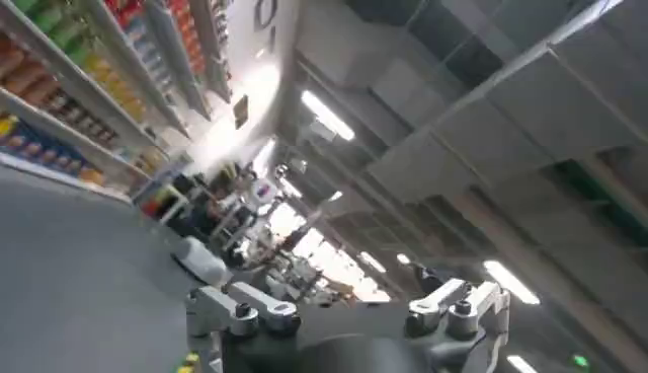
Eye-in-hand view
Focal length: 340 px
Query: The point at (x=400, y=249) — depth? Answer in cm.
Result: 762.9 cm
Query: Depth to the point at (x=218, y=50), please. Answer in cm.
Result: 271.4 cm
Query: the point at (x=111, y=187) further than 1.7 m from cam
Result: yes
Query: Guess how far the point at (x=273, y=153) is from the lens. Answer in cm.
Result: 779.1 cm
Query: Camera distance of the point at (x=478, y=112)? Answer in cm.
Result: 318.7 cm
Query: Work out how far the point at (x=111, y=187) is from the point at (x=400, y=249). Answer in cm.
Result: 585.4 cm
